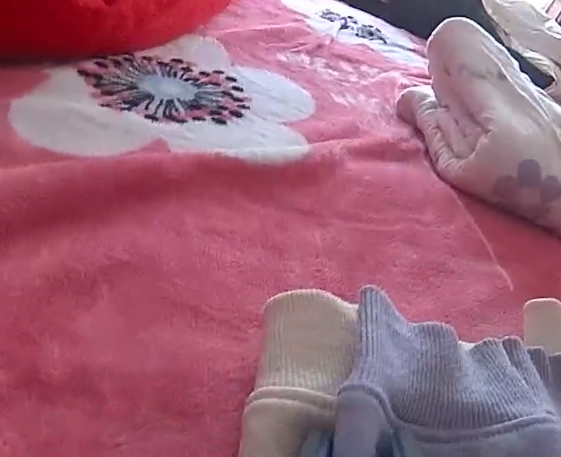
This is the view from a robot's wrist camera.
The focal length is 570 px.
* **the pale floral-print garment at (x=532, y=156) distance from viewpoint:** 36.8 centimetres
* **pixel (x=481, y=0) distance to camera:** 88.5 centimetres
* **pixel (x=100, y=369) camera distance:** 17.1 centimetres
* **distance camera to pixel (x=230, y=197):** 27.5 centimetres
